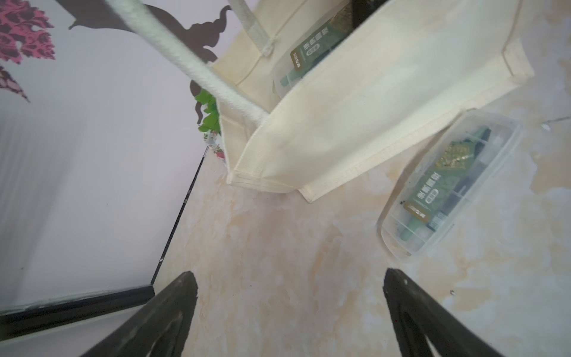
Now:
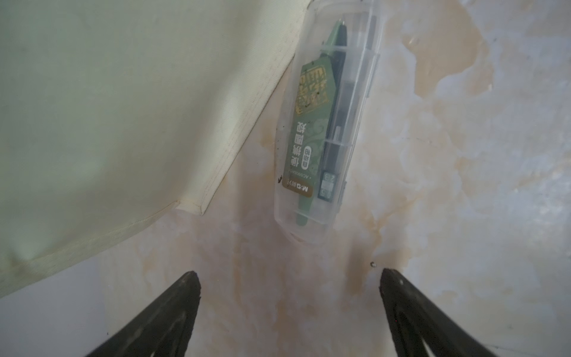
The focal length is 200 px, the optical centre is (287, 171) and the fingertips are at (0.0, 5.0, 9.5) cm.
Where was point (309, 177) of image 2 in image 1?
[429, 209]
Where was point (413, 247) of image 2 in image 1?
[493, 291]
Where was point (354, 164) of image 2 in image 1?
[462, 216]
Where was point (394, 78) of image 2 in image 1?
[516, 173]
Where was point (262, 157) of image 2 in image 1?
[383, 183]
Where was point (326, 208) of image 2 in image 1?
[428, 236]
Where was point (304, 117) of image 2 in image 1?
[441, 171]
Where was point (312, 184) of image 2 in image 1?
[429, 214]
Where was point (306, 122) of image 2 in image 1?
[441, 174]
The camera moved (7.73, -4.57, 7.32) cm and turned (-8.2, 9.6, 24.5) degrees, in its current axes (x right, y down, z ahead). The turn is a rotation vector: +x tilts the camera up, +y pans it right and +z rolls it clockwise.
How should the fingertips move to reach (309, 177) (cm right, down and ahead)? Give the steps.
Match in image 1: (429, 209)
Lens distortion: small
With the camera's turn undone = (429, 209) rotated by (8.2, -9.6, -24.5) degrees = (382, 129)
Disparity in x = 382 - 309 = 73 px
Pixels from centre = 382 - 287 = 95 px
Depth = (focal length * move right - pixels from centre * move ahead) / disparity = (200 * 7.73 - 95 * 7.32) / 73 = (1546 - 695.4) / 73 = 850.6 / 73 = 11.7 cm
Right of the camera = (x - centre x) * depth / focal length = (309 - 287) * 11.7 / 200 = 1.3 cm
Down from the camera = (y - centre y) * depth / focal length = (177 - 171) * 11.7 / 200 = 0.4 cm
From the fingertips = (right, down, depth) - fingertips = (1.3, 0.4, 11.7) - (0.0, 5.0, 9.5) = (1.3, -4.6, 2.2) cm
If I closed now, would that point be between the fingertips? no
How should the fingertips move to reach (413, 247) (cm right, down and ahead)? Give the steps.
Match in image 1: (493, 291)
Lens distortion: small
With the camera's turn undone = (493, 291) rotated by (8.2, -9.6, -24.5) degrees = (447, 171)
Disparity in y = 171 - 247 = -76 px
Pixels from centre = 171 - 171 = 0 px
Depth = (focal length * move down - pixels from centre * move ahead) / disparity = (200 * (-4.57) - 0 * 7.32) / (-76) = (-914 - 0) / (-76) = -914 / (-76) = 12.0 cm
Right of the camera: about 7.6 cm
Down from the camera: about 4.3 cm
From the fingertips = (right, down, depth) - fingertips = (7.6, 4.3, 12.0) - (0.0, 5.0, 9.5) = (7.6, -0.7, 2.5) cm
If I closed now, would that point be between the fingertips? no
